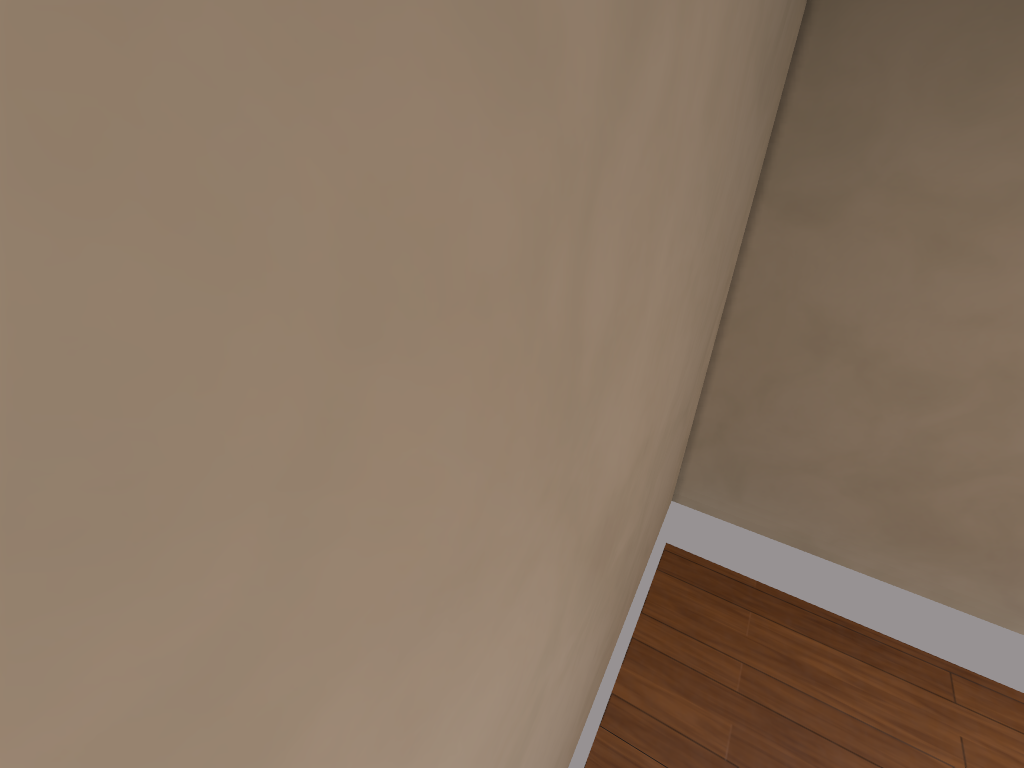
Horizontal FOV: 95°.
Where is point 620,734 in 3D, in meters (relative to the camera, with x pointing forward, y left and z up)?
(1.793, -0.417, -1.348)

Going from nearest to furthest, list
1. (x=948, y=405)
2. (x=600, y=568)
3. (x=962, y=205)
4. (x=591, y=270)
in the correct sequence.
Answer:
(x=591, y=270) < (x=600, y=568) < (x=962, y=205) < (x=948, y=405)

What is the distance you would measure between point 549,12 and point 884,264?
1.919 meters

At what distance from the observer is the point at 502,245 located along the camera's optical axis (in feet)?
0.915

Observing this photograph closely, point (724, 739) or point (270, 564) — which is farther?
point (724, 739)

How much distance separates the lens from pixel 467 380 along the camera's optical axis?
0.288 meters

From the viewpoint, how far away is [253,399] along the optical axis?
0.535 feet

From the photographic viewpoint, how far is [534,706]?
0.788 meters

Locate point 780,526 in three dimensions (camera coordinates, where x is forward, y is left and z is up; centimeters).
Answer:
(243.0, -140.0, -74.3)

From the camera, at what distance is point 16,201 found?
0.100m

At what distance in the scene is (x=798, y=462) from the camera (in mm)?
2197

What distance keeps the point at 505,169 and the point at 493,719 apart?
2.033 ft

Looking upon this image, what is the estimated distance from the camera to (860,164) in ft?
5.072

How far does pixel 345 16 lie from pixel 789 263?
2.022 m

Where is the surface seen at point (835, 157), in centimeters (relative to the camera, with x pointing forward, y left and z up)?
(156.9, -108.9, 76.2)

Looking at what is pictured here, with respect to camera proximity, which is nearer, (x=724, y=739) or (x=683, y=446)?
(x=724, y=739)

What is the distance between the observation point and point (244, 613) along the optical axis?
0.186 meters

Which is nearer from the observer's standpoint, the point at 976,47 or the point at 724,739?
the point at 976,47

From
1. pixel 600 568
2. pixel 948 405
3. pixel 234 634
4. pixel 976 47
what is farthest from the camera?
pixel 948 405

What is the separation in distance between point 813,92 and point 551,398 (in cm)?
172.9

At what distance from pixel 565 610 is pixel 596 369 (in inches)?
18.61

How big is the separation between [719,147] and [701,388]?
156.4 centimetres

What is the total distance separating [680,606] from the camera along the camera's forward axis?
2.203 meters
